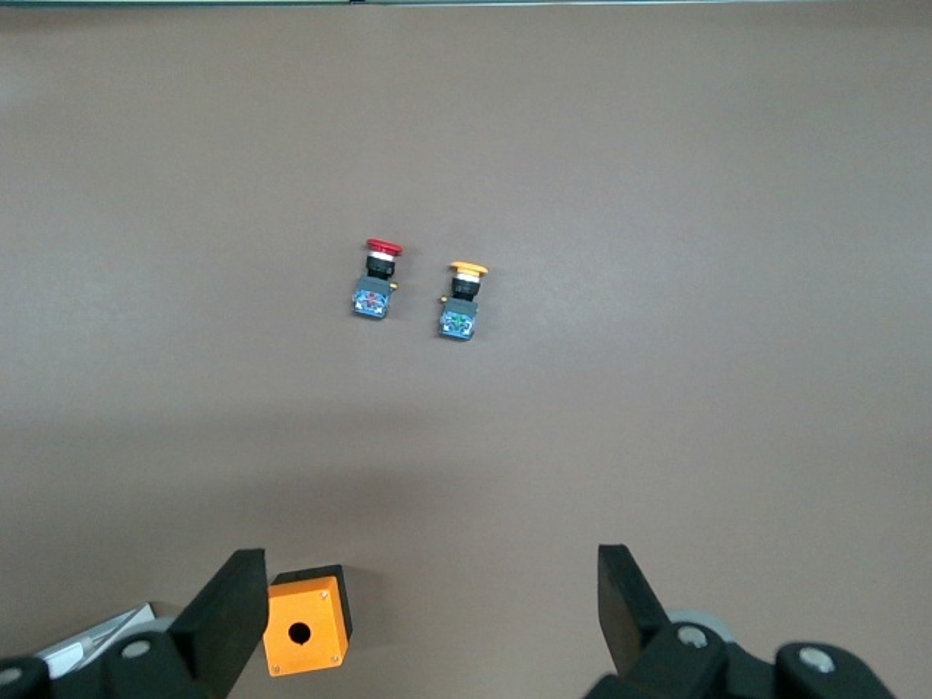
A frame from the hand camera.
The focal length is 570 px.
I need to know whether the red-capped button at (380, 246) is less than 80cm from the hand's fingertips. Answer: Yes
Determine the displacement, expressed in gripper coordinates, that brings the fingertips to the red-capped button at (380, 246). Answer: Left by 7.5cm, up by 11.8cm, forward by 42.4cm
